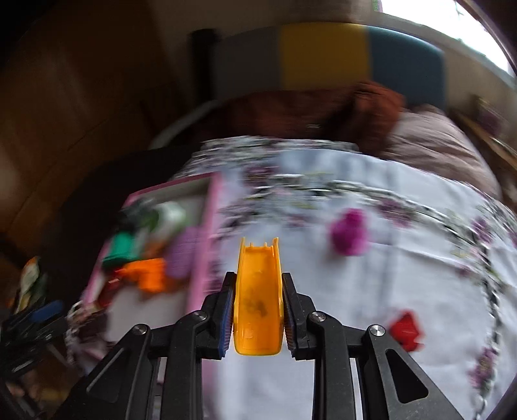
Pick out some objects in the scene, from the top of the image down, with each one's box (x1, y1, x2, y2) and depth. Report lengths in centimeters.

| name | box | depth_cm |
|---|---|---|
| pink box | [82, 173, 221, 313] | 31.5 |
| green toy | [101, 199, 152, 270] | 23.7 |
| purple toy | [331, 209, 367, 256] | 20.3 |
| purple toy | [164, 226, 199, 280] | 21.0 |
| red toy | [97, 276, 123, 309] | 21.5 |
| red toy | [389, 311, 423, 352] | 13.2 |

